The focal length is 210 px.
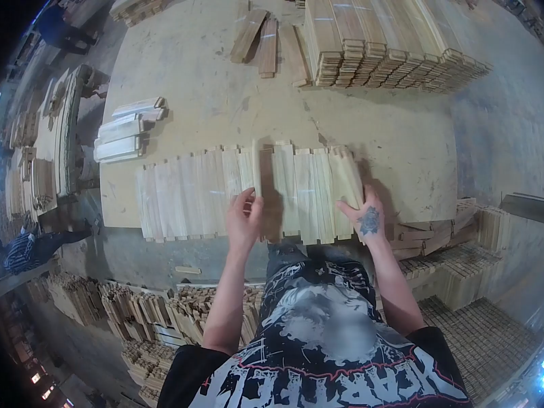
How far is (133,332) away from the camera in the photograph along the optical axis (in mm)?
1431

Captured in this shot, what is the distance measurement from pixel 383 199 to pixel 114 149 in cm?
85.2

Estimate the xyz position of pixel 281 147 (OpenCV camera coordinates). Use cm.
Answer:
(2.1, -14.0, 50.8)

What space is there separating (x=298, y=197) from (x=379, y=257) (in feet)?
0.795

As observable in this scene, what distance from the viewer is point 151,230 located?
1.902 ft

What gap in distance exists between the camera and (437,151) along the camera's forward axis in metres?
0.457

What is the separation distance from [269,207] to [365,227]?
0.239 meters

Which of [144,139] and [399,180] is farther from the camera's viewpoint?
[144,139]

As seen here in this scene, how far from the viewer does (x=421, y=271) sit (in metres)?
0.991

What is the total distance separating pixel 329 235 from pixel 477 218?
1349mm

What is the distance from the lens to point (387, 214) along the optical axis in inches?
19.83

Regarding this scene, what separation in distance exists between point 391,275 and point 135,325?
216.6 centimetres

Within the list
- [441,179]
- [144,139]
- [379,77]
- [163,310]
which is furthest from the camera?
[163,310]

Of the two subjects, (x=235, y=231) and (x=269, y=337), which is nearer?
(x=269, y=337)

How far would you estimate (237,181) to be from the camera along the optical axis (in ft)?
1.741

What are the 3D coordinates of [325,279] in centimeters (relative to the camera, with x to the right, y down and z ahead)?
(12.7, 18.4, 47.6)

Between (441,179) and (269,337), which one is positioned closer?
(269,337)

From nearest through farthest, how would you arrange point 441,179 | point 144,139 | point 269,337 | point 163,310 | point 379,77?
point 269,337
point 379,77
point 441,179
point 144,139
point 163,310

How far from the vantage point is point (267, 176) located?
52.1cm

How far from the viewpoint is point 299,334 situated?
255 millimetres

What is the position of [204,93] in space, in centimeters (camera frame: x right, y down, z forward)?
(-20.1, -31.6, 51.8)

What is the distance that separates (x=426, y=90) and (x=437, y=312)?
141.0cm

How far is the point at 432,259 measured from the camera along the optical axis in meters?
1.083
